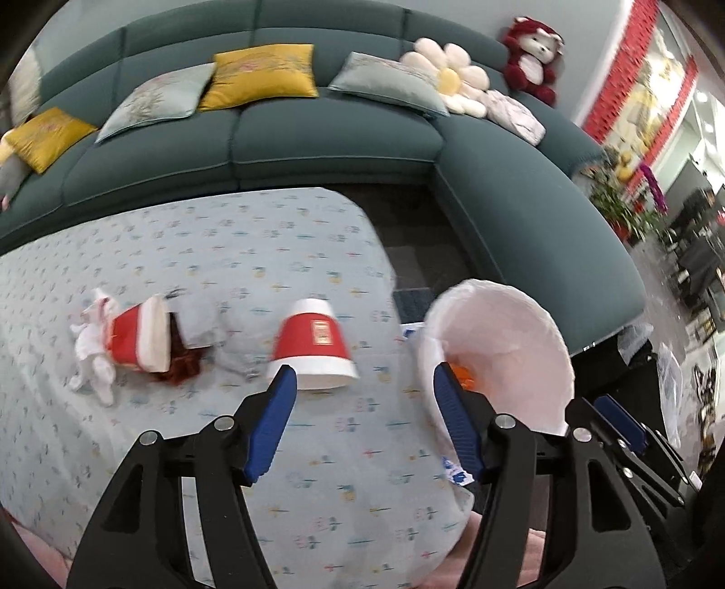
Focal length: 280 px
From where the picture was taken, the point at (514,119) is about 103.3 cm away.
The camera's distance to the point at (153,310) comes out to 22.7 cm.
The image puts the point at (526,112) at a depth of 106.6 cm.
The camera sees the point at (396,104) at a depth of 86.0 cm.
